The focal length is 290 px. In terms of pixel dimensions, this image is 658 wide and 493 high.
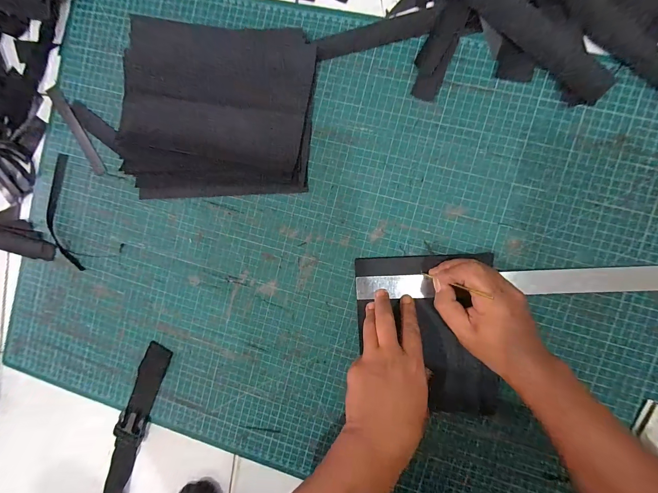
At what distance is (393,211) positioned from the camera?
0.363 m

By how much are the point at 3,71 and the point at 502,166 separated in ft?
2.322

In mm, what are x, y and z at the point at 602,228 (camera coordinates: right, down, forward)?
(311, -21, 332)

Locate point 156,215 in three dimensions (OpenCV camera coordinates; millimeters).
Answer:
(-243, -45, 407)

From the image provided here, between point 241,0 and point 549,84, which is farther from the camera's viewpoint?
point 241,0

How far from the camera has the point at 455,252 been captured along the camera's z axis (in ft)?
1.169

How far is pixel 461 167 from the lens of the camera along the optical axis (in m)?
0.350

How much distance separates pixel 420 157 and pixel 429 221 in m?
0.079

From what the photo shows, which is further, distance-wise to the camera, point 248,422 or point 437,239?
point 248,422

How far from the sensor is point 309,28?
1.186ft

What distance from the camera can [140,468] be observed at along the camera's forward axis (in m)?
0.428

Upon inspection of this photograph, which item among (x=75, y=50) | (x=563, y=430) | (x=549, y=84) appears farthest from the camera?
(x=75, y=50)

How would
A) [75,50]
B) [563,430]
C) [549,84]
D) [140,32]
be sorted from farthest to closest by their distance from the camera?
[75,50], [140,32], [549,84], [563,430]

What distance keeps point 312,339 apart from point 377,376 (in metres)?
0.122

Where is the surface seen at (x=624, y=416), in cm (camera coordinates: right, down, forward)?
(34.3, 19.7, 34.0)

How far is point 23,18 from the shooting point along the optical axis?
1.360 ft

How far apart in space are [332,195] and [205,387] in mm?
321

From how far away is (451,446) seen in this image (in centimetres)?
37.1

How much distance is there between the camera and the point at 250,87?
0.382m

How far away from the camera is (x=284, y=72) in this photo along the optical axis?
0.369m

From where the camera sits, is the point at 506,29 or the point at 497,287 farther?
the point at 506,29

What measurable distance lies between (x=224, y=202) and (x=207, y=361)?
0.222m

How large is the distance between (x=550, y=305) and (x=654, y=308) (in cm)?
10.6
